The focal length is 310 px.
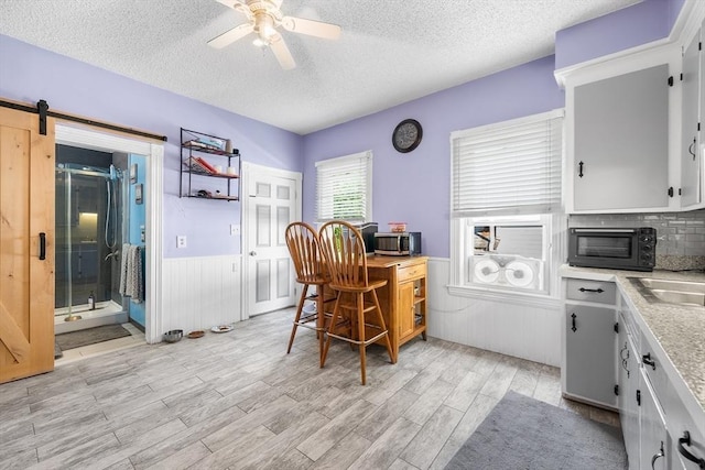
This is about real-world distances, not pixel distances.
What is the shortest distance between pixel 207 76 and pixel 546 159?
3.20 metres

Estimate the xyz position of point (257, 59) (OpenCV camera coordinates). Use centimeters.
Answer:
(-83, -153, 273)

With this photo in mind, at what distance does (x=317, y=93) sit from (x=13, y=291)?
10.3ft

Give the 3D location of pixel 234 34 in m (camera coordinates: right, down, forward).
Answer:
(-0.74, -1.25, 1.94)

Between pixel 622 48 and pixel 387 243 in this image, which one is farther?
pixel 387 243

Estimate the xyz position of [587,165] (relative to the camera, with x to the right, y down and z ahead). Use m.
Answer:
(1.62, -0.48, 2.15)

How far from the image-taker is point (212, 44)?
200cm

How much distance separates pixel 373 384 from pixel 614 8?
120 inches

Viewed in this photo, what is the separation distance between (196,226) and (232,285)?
857mm

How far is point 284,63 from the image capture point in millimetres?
2244

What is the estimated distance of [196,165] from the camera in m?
3.45

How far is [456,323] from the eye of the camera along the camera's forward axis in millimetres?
3164

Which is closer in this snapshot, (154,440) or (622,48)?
(154,440)

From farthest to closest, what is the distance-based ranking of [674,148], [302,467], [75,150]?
[75,150]
[674,148]
[302,467]

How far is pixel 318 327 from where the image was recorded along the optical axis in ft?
9.21

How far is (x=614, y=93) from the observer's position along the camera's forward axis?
206 centimetres

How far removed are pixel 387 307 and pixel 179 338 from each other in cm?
221

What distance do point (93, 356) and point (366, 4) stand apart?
12.2 feet

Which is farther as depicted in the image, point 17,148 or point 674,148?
point 17,148

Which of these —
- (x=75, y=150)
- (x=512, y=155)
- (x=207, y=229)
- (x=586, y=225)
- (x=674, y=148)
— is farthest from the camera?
(x=75, y=150)

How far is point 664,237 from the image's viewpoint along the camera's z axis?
208 cm

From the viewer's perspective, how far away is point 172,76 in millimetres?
3000

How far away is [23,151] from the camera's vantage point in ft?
7.97
